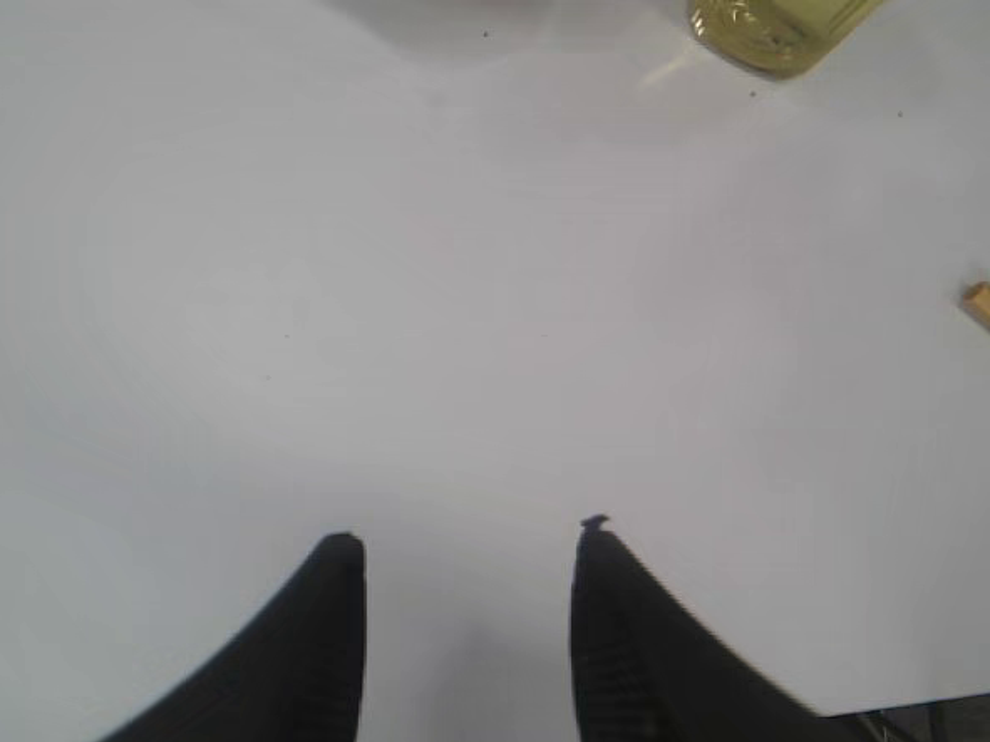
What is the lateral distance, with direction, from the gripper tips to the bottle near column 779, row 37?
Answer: Right by 12.7 cm
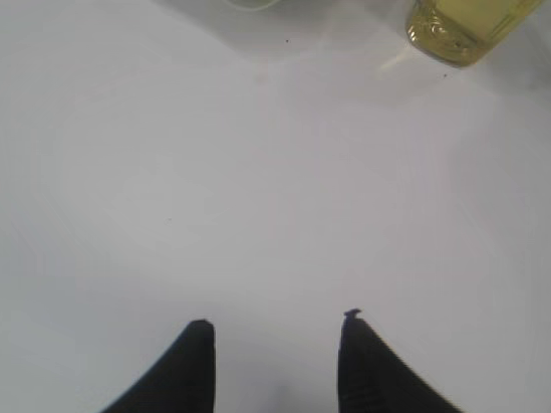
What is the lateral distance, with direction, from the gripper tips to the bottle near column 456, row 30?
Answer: Right by 12.2 cm
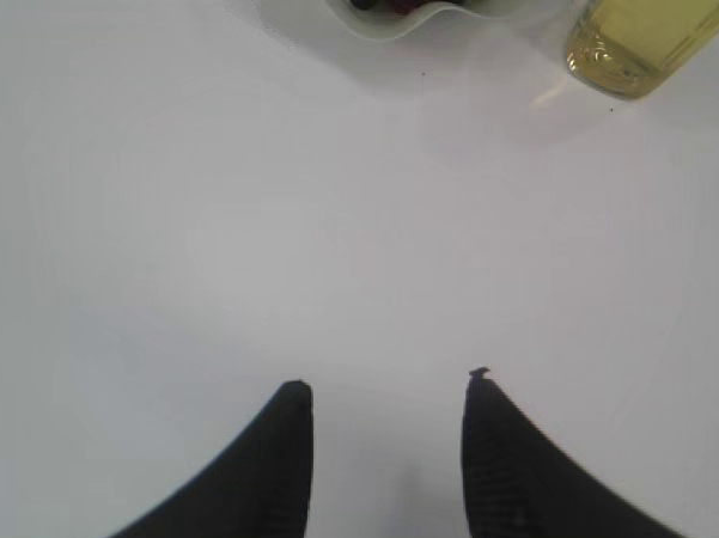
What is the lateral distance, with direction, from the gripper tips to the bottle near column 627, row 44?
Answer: Right by 13.5 cm
